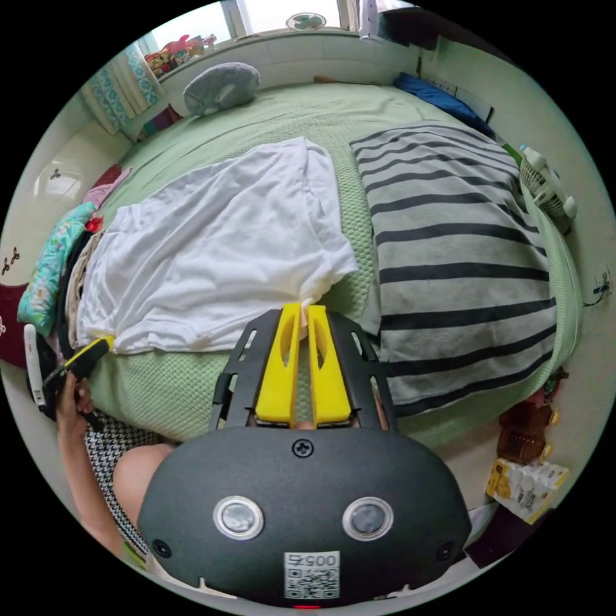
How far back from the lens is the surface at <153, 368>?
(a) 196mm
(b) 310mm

a

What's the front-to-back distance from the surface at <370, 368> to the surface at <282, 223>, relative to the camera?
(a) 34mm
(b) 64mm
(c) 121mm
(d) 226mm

c

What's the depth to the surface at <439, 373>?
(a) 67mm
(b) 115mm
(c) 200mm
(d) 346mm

b

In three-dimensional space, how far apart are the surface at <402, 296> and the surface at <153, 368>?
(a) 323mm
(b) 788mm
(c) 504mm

a

